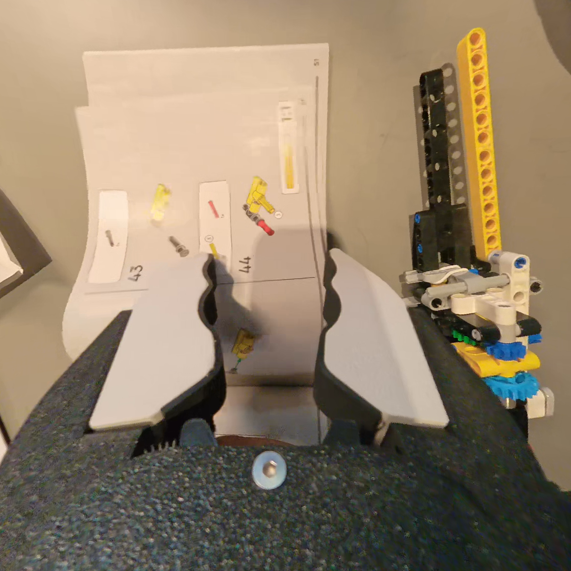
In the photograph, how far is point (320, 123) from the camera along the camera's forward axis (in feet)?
0.49

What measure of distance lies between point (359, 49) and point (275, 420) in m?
0.20

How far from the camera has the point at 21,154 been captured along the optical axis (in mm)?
150

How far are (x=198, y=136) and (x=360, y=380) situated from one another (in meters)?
0.14

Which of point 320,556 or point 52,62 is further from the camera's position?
point 52,62

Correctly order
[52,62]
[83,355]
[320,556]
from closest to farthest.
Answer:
[320,556]
[83,355]
[52,62]

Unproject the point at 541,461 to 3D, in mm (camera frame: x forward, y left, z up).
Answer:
(209, -174, -118)

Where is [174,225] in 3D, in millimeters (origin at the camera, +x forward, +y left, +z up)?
(154, 61, 34)

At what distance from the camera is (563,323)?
0.597ft

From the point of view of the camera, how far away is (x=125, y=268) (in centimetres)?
14.9

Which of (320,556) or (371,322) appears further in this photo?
(371,322)

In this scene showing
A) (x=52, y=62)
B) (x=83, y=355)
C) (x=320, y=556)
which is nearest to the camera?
(x=320, y=556)

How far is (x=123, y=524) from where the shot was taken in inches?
1.73

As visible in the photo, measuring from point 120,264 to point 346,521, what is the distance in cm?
15.0

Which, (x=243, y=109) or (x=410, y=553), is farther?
(x=243, y=109)

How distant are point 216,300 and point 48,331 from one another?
0.390 feet

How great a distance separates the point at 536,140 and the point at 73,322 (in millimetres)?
261

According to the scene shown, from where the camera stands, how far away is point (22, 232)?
0.530 ft

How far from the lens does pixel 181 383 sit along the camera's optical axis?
6.9 centimetres

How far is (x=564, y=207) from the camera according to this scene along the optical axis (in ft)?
0.54

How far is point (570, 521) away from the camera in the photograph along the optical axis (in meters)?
0.21

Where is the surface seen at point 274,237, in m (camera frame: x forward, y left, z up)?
(0.156, 0.006, 0.027)

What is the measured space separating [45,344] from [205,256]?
0.15 metres
